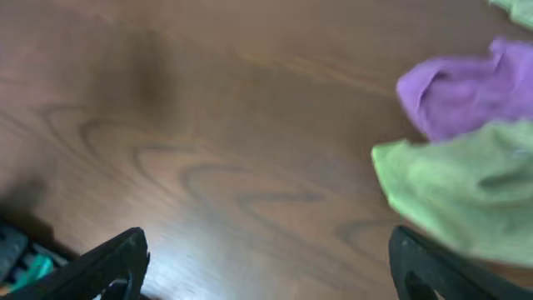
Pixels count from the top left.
Find the left/right offset of the purple cloth seen at (460, 92) relative to the tips of the gripper. Measure in mm.
right: 253 mm

Along the gripper's forward direction, how far do the fingertips have left to the purple cloth seen at (460, 92), in mm?
278 mm

